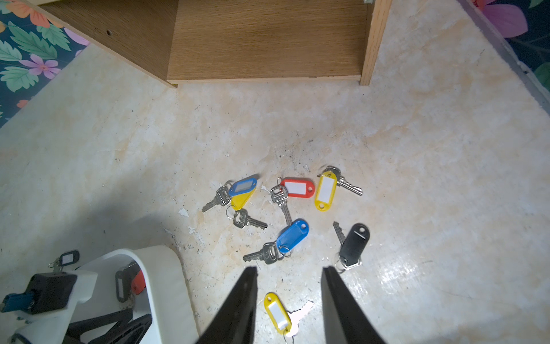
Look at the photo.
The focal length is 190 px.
The arm's lateral step to align the jaws with the red-tagged key seen at (300,188) is 26mm right.
The arm's lateral step to align the jaws with the yellow-tagged key seen at (327,182) is 58mm right.
Only counting the approach direction, the red-tagged key seen at (300,188) is forward of the fingertip plane by 159mm.
Ignoring sideways offset, the yellow-tagged key seen at (327,182) is ahead of the fingertips along the gripper's axis by 152mm.
